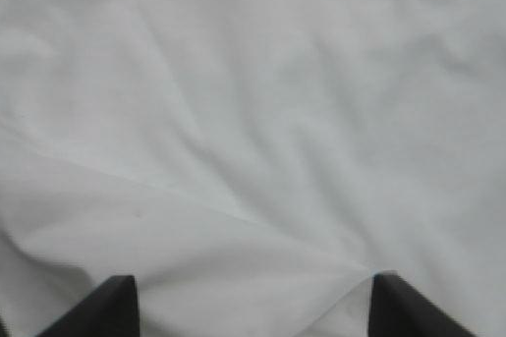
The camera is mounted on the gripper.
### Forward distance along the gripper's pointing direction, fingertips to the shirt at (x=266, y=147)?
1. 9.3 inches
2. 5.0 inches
2

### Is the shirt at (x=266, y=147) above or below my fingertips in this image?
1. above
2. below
1

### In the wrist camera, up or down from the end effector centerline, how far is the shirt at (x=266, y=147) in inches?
0.1 inches up.

